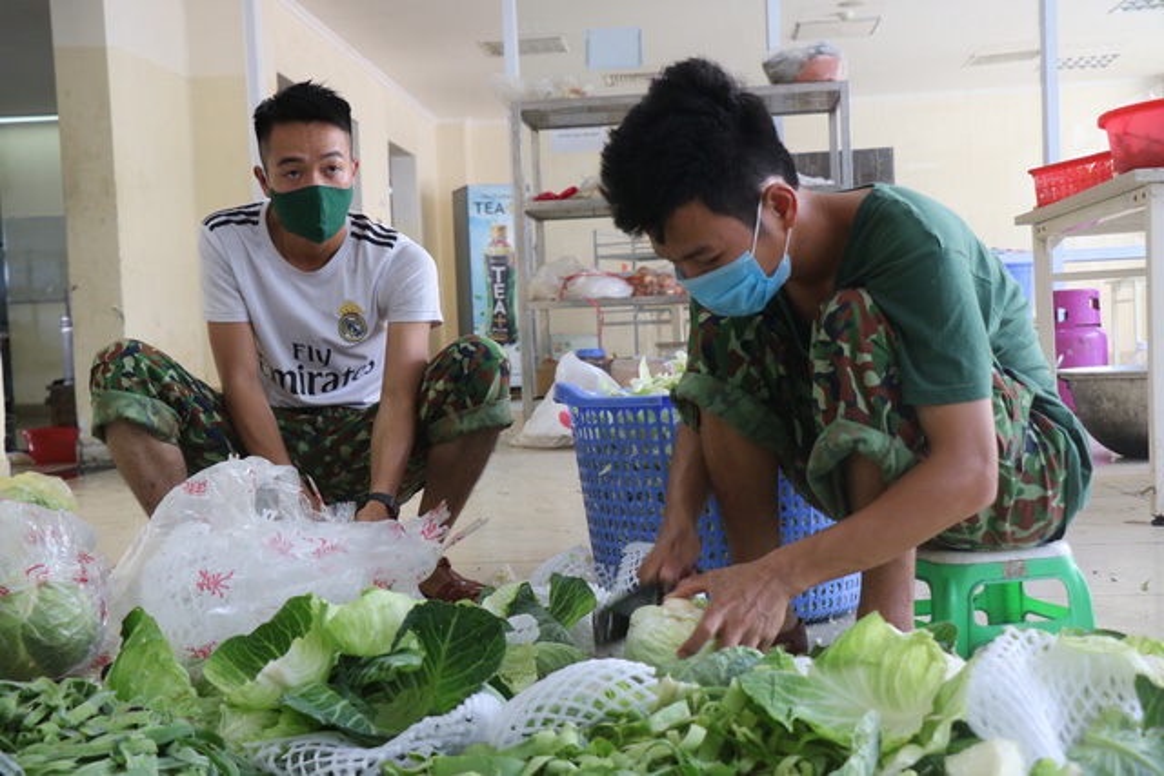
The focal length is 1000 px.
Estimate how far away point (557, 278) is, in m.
5.75
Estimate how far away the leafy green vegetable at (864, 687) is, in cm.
88.9
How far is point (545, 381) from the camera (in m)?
5.92
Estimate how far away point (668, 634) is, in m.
1.23
